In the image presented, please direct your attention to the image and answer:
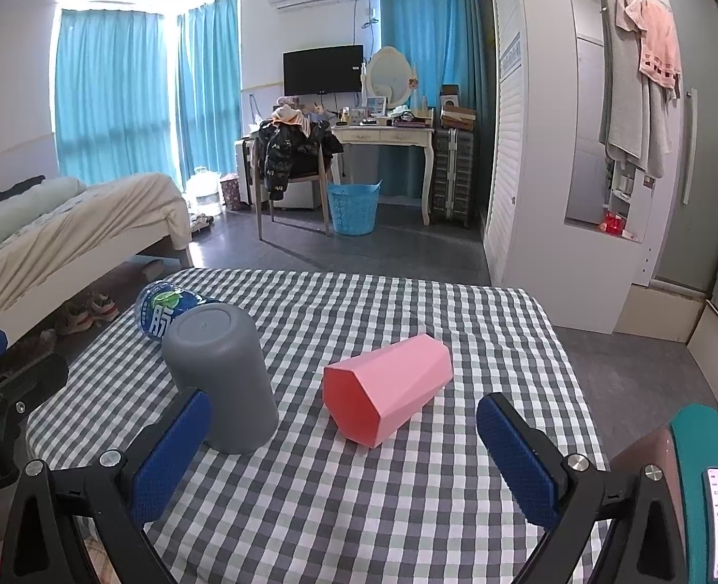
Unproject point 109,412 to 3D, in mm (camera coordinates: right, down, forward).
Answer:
(-245, 118, 226)

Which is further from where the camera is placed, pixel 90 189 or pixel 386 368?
pixel 90 189

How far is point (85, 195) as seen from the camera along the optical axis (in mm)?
1187

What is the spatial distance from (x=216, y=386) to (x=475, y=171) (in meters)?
2.313

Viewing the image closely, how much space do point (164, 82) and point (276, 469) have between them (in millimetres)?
4028

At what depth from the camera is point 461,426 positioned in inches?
9.49

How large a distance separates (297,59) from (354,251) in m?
1.923

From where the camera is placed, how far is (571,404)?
24.7 centimetres

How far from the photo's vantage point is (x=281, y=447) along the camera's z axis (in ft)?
0.733

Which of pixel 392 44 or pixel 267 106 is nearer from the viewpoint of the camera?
pixel 392 44

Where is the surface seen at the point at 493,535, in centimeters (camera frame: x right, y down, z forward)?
(9.3, 16.2, 15.4)

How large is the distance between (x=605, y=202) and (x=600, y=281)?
0.327m

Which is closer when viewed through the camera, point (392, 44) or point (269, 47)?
point (392, 44)

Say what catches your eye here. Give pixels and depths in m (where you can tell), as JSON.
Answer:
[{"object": "pink faceted plastic cup", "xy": [387, 390], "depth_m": 0.207}, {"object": "teal-cased phone", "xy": [713, 511]}]

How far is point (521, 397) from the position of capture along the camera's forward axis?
0.262m

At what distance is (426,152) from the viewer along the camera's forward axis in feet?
6.755

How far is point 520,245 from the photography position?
107.8cm

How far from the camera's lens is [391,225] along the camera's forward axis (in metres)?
2.259
